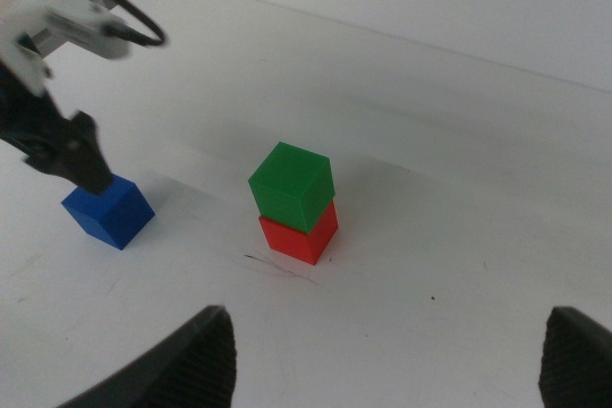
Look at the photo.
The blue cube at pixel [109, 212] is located 43.1 centimeters from the end effector's fingertips.
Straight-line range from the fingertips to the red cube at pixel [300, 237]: 33.7 centimeters.
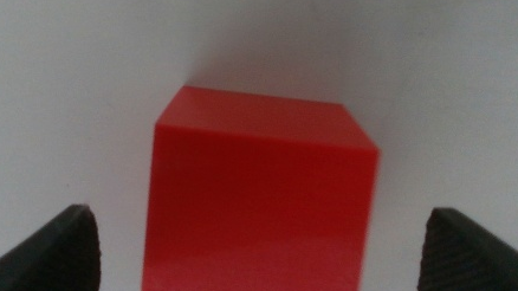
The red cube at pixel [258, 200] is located 1.0 centimeters from the end effector's fingertips.
